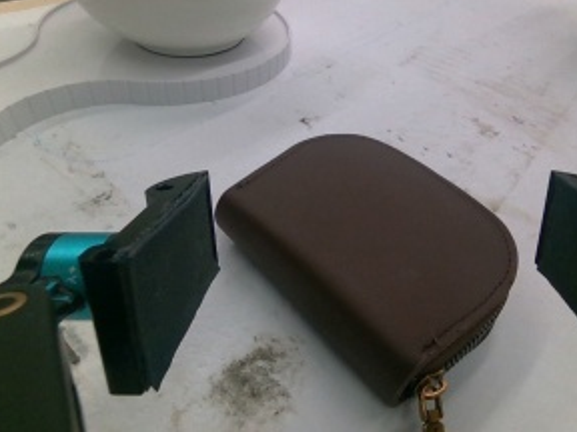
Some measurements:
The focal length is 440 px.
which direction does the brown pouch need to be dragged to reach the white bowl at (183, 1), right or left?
Left.
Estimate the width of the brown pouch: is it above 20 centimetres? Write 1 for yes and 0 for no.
0
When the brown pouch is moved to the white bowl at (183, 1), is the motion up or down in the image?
Up.
